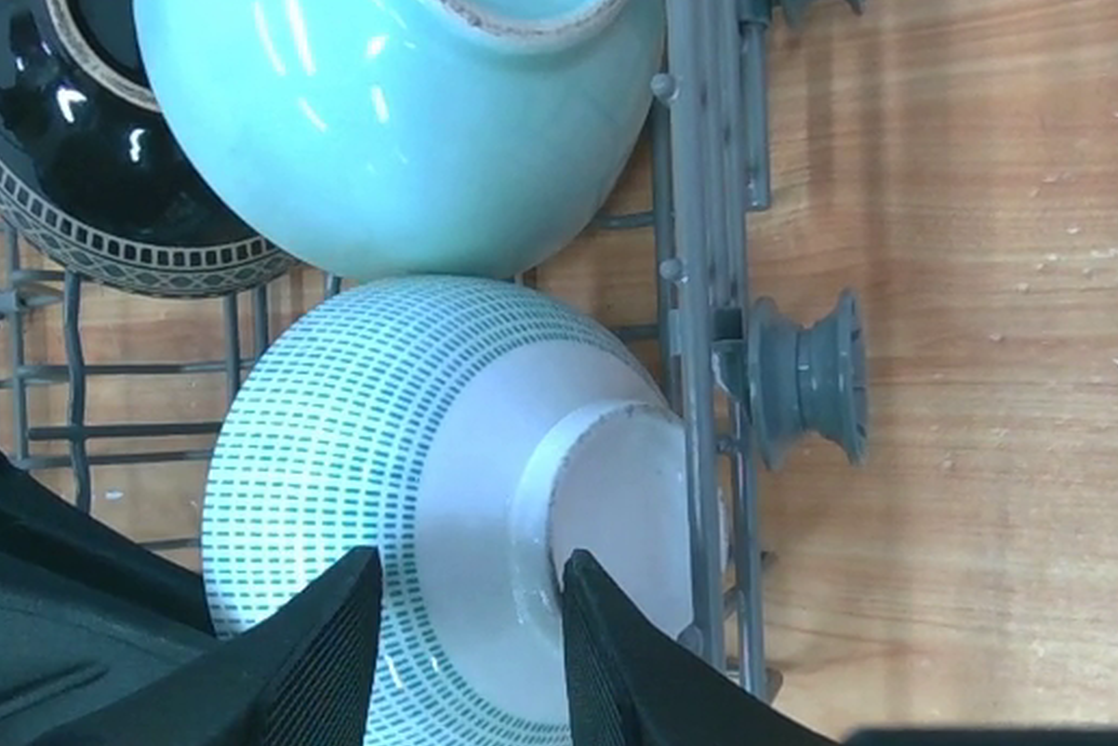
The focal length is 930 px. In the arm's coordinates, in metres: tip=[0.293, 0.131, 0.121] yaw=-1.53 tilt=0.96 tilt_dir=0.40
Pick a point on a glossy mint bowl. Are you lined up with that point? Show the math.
Glossy mint bowl: pixel (403, 74)
Where the gripper would land if lowered vertically: (520, 557)
Gap right in the image ~ -0.018 m
Gap up in the image ~ 0.086 m
Image right, in the arm's axes = (cos(yaw), sin(yaw)) = (cos(-1.53), sin(-1.53)) = (0.041, -0.999)
Image up, in the arm's axes = (-sin(yaw), cos(yaw)) = (0.999, 0.041)
Move = gap right * image right + gap up * image up = -0.018 * (0.041, -0.999) + 0.086 * (0.999, 0.041) = (0.085, 0.022) m
New position = tip + move = (0.293, 0.131) + (0.085, 0.022) = (0.378, 0.153) m
Distance to move = sqrt(0.085**2 + 0.022**2) = 0.088 m
Lined up (within 0.02 m)? 0.088 >= 0.02, so no
